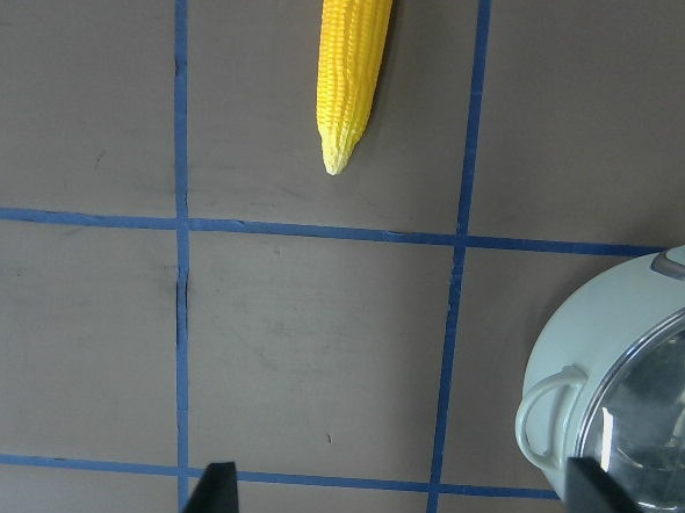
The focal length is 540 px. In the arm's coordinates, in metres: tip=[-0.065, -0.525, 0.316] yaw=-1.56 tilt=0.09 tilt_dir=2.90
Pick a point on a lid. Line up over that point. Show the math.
Lid: at (651, 428)
Where the gripper would land: (377, 275)
Gap right in the image ≈ 0.218 m
Gap up in the image ≈ -0.114 m
Image right, in the arm's axes = (cos(yaw), sin(yaw)) = (cos(-1.56), sin(-1.56)) = (0.011, -1.000)
Image up, in the arm's axes = (-sin(yaw), cos(yaw)) = (1.000, 0.011)
Move = gap right * image right + gap up * image up = 0.218 * (0.011, -1.000) + (-0.114) * (1.000, 0.011) = (-0.112, -0.219) m
Goal = tip + move = (-0.065, -0.525) + (-0.112, -0.219) = (-0.177, -0.744) m
Length of the move = sqrt((-0.112)^2 + (-0.219)^2) = 0.246 m
Lined up before the move (within 0.02 m)? 0.246 >= 0.02, so no
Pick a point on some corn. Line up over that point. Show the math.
Corn: at (353, 22)
Where the gripper would land: (377, 275)
Gap right in the image ≈ -0.018 m
Gap up in the image ≈ 0.194 m
Image right, in the arm's axes = (cos(yaw), sin(yaw)) = (cos(-1.56), sin(-1.56)) = (0.011, -1.000)
Image up, in the arm's axes = (-sin(yaw), cos(yaw)) = (1.000, 0.011)
Move = gap right * image right + gap up * image up = -0.018 * (0.011, -1.000) + 0.194 * (1.000, 0.011) = (0.194, 0.020) m
Goal = tip + move = (-0.065, -0.525) + (0.194, 0.020) = (0.129, -0.505) m
Length of the move = sqrt(0.194^2 + 0.020^2) = 0.195 m
Lined up before the move (within 0.02 m)? 0.195 >= 0.02, so no
